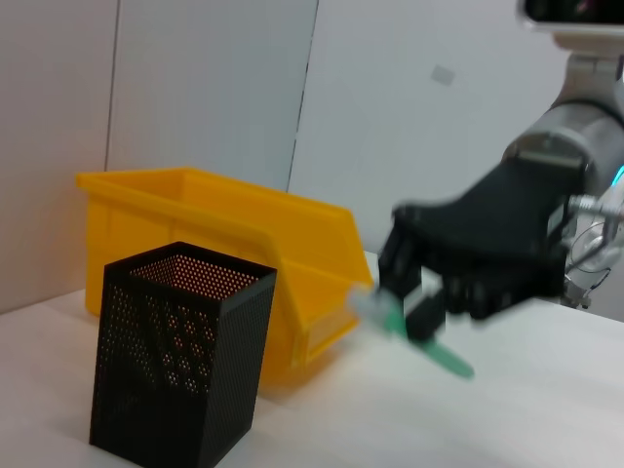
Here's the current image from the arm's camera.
Measured in 3D, the distance from the point at x=137, y=196 to the point at x=471, y=149 is 51.8 centimeters.
The point at x=417, y=56 sits 81.7 centimeters from the camera.
Looking through the camera, the point at x=90, y=401 is about 38.4 centimeters away.
The point at x=137, y=196 has a depth from the camera of 44.5 centimeters.
Between the point at x=25, y=317 and the point at x=154, y=256, the one more in the foreground is the point at x=154, y=256.
Checking the point at x=136, y=89 against the point at x=471, y=149, the one with less depth is the point at x=136, y=89.
The real-world distance between the point at x=90, y=401 and the point at x=417, y=56 is approximately 63.0 centimeters.
The segment joining the point at x=25, y=317 and the point at x=136, y=89 has a length of 22.6 centimeters.
